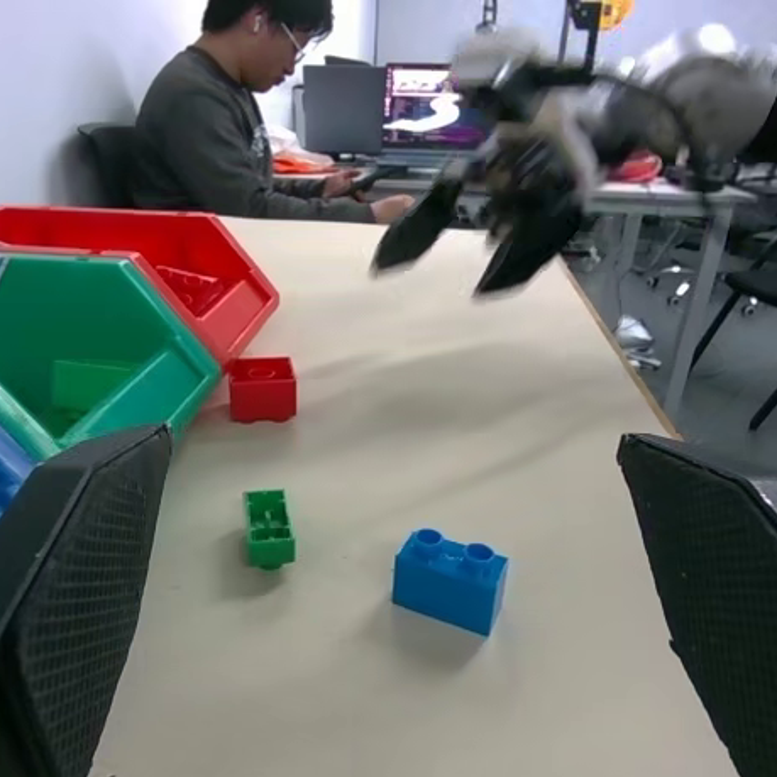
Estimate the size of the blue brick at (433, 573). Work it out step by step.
Real size ≈ 3.5 cm
Opposite edges: (394, 560), (502, 596)
Size in the image = √((502 − 394)² + (596 − 560)²) = 114 px
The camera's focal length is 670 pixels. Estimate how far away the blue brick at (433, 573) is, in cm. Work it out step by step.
Distance from the camera = focal length × real size / size in the image = 670 × 3.5 / 114 = 20.6 cm
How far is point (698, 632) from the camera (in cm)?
7.9
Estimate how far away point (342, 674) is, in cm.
19.0
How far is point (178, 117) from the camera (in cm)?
116.6
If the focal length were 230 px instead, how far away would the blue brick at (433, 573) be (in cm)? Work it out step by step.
Distance from the camera = focal length × real size / size in the image = 230 × 3.5 / 114 = 7.1 cm
